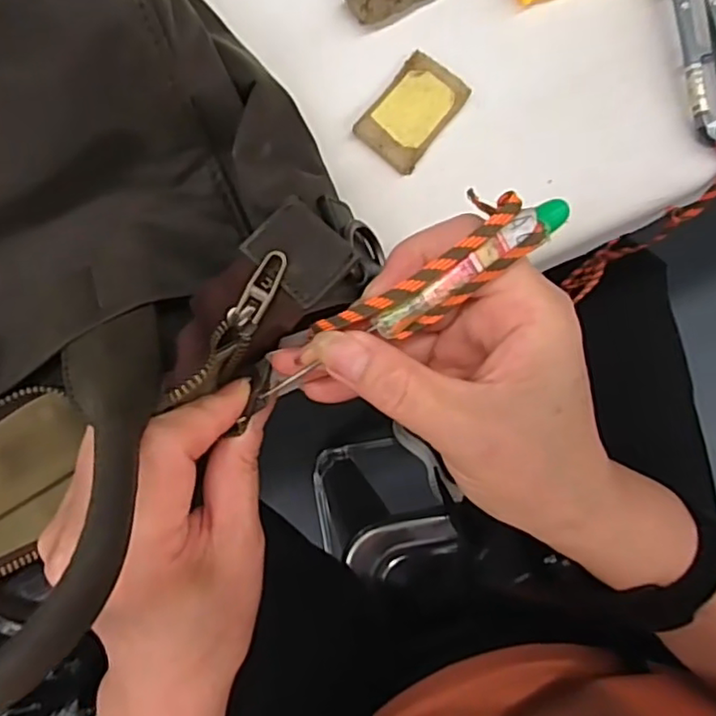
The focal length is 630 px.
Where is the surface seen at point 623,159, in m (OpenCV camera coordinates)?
(0.117, -0.088, 0.277)

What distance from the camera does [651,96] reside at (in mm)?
280

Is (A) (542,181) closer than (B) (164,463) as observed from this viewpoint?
No

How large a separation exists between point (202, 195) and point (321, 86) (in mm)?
78

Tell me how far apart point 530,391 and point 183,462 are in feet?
0.37

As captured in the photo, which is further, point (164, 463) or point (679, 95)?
point (679, 95)

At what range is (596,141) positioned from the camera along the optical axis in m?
0.28

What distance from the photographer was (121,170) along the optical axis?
0.23 meters

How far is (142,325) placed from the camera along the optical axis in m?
0.21

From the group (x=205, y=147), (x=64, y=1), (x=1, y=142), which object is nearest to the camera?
(x=64, y=1)

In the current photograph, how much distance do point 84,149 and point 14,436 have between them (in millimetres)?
103

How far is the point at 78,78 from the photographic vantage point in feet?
0.64

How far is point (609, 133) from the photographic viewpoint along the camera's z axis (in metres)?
0.28

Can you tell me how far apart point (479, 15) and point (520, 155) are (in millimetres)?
67

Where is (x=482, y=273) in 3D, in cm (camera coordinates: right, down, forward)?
(3.9, -2.7, 19.8)

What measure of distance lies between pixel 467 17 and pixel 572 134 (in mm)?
71

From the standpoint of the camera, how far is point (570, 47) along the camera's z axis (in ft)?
0.93

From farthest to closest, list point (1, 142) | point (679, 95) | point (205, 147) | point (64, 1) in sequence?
point (679, 95)
point (205, 147)
point (1, 142)
point (64, 1)

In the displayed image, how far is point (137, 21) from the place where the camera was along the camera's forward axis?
0.620ft

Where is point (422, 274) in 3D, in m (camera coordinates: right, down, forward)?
(0.020, -0.026, 0.197)

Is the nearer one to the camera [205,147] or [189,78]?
[189,78]

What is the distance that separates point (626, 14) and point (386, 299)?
19.6 centimetres

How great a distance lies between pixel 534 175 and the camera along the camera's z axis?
0.28m
